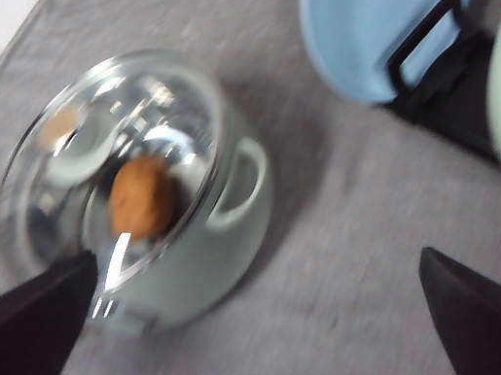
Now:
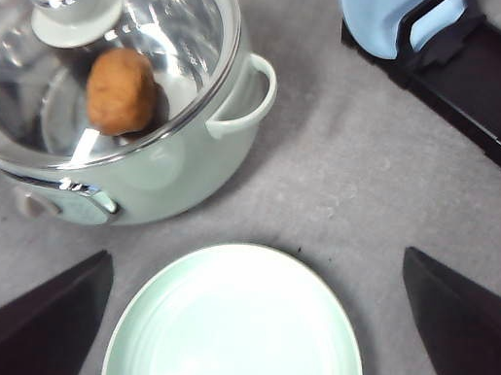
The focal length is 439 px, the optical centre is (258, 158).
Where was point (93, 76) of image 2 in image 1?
[114, 192]
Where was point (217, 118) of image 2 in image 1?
[217, 211]
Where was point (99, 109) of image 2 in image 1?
[123, 220]
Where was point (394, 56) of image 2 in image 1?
[393, 98]
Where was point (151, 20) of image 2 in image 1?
[156, 124]
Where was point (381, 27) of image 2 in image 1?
[374, 72]
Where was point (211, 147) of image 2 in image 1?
[220, 239]
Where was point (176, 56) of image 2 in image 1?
[191, 144]
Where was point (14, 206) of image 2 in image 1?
hidden
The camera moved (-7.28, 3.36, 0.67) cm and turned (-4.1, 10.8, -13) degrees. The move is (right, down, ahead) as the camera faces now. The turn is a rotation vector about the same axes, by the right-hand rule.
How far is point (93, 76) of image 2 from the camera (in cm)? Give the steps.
In image 1: (114, 192)
Lens distortion: small
Corrected for the turn = (114, 192) rotated by (4.1, -10.8, 13) degrees = (15, 116)
Parallax in x = 15 − 93 = -78 px
Pixels from centre = 15 − 258 = -243 px
Depth = (focal length × move right − pixels from centre × move ahead) ÷ parallax = (439 × (-7.28) − (-243) × 0.67) ÷ (-78) = (-3195.92 − (-162.81)) ÷ (-78) = -3033.11 ÷ (-78) = 38.9 cm
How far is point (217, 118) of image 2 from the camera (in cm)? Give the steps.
In image 1: (217, 211)
Lens distortion: small
Corrected for the turn = (217, 211) rotated by (4.1, -10.8, 13) degrees = (124, 160)
Parallax in x = 124 − 217 = -93 px
Pixels from centre = 124 − 258 = -134 px
Depth = (focal length × move right − pixels from centre × move ahead) ÷ parallax = (439 × (-7.28) − (-134) × 0.67) ÷ (-93) = (-3195.92 − (-89.78)) ÷ (-93) = -3106.14 ÷ (-93) = 33.4 cm
